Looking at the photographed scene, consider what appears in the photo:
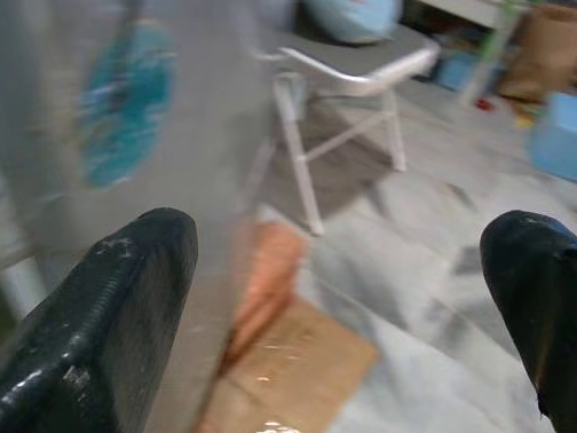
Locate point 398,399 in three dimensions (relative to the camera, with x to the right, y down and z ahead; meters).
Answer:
(0.214, 0.354, 0.893)

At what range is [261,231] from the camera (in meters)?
0.889

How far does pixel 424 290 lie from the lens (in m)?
1.091

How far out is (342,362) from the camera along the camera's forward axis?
0.928 metres

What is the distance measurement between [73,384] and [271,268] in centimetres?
78.8

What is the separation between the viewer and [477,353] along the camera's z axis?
3.240ft

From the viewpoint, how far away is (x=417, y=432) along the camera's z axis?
855mm

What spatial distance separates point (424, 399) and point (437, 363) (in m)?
0.089

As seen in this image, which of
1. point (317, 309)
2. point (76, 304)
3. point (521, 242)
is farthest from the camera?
point (317, 309)

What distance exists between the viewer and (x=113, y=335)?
62mm

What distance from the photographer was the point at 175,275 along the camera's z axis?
91 millimetres

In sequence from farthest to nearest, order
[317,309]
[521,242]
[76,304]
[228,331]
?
[317,309], [228,331], [521,242], [76,304]

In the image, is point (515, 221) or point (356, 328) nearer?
point (515, 221)

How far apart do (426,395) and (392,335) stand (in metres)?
0.139

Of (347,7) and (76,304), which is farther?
(347,7)

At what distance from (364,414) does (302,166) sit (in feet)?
1.795

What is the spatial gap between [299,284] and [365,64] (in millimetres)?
500

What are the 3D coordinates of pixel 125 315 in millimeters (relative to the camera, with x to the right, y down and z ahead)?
(-23, 14, 66)

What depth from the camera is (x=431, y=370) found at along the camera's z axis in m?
0.944

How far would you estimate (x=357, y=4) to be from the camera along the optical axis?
976 millimetres

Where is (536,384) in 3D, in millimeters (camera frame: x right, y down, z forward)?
(44, 30, 81)

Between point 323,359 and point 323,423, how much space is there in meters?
0.123

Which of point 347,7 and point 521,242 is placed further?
point 347,7
